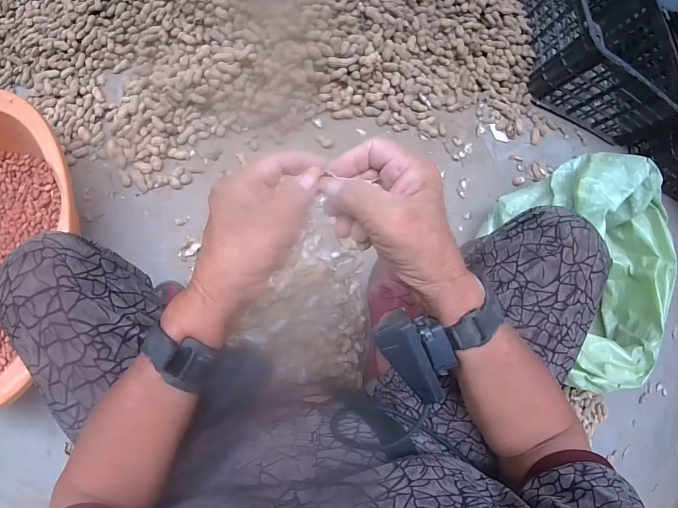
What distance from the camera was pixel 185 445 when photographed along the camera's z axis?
0.256 metres

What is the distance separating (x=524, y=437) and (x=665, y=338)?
34.73 inches

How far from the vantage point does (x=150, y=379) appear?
23.0cm

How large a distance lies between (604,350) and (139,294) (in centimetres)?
67.4

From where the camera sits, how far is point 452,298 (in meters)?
0.270

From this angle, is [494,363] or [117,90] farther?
[117,90]

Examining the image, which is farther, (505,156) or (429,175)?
(505,156)

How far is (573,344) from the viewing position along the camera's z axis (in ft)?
1.064

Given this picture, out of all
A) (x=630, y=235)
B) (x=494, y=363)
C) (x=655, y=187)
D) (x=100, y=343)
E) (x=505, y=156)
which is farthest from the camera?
(x=505, y=156)

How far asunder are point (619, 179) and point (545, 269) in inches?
14.28

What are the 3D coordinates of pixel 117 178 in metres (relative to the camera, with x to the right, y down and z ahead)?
(-0.375, -0.136, 0.610)

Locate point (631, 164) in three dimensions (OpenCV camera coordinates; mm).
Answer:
(489, -157, 533)

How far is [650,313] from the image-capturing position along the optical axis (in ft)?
1.877

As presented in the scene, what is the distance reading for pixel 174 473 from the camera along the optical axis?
25.1 cm

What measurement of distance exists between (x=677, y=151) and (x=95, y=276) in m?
1.100

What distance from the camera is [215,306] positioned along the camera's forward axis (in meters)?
0.242

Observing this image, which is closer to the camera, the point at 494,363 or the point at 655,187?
the point at 494,363

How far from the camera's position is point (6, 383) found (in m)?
0.360

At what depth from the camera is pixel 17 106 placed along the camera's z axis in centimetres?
41.4

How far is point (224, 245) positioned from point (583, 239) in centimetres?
29.9

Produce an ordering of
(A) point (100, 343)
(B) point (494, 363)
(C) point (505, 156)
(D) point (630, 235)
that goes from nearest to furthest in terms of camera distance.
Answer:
(A) point (100, 343), (B) point (494, 363), (D) point (630, 235), (C) point (505, 156)

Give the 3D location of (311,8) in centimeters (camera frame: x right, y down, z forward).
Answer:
(-3.7, -42.9, 61.1)

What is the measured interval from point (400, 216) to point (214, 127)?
0.510 m
